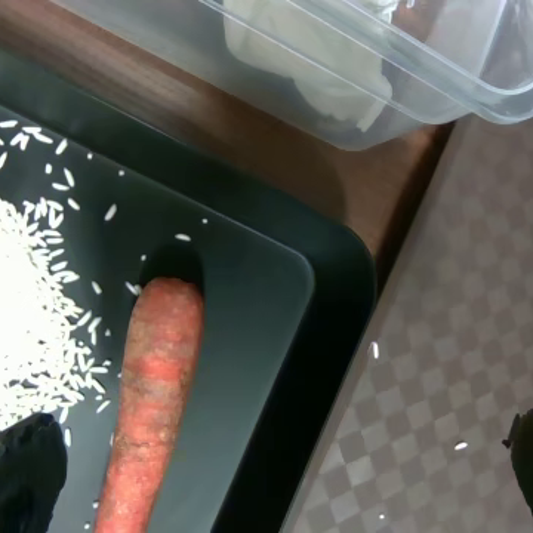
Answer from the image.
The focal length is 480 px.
So if I just push forward from here, do I pass within 0.05 m of the black tray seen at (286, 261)?
1. No
2. Yes
Answer:
2. Yes
How far ahead of your fingertips is the black tray, counting only the way the gripper faces?
1. 0.123 m
2. 0.238 m
Answer:
1. 0.123 m
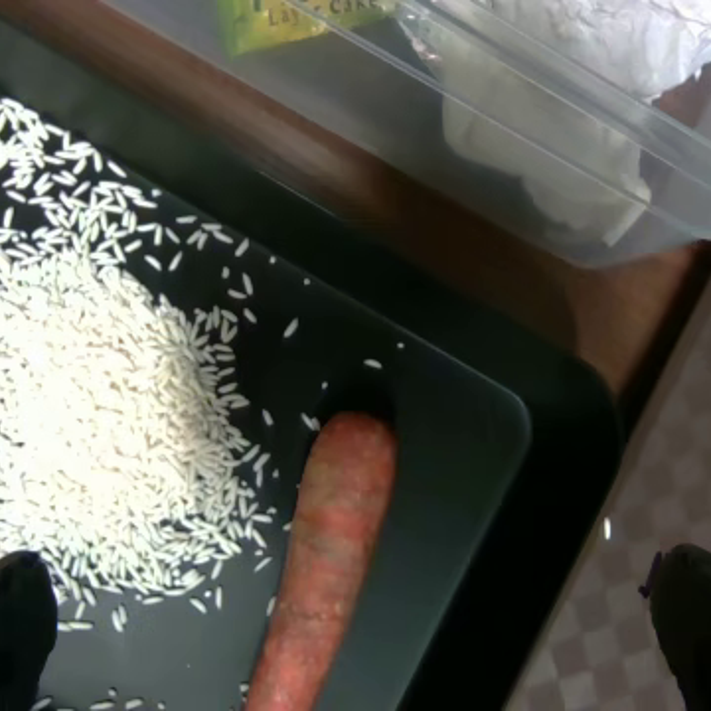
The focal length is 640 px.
How far ahead of your fingertips is the black tray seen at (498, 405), counting only the way the gripper faces?
1. 0.013 m
2. 0.027 m
3. 0.123 m
4. 0.058 m
Answer:
3. 0.123 m
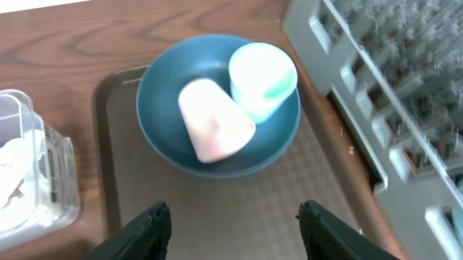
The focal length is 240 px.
How far ahead of your fingertips is the brown tray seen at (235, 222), counting only the way the gripper faces?
1. 0.133 m
2. 0.282 m
Answer:
1. 0.133 m
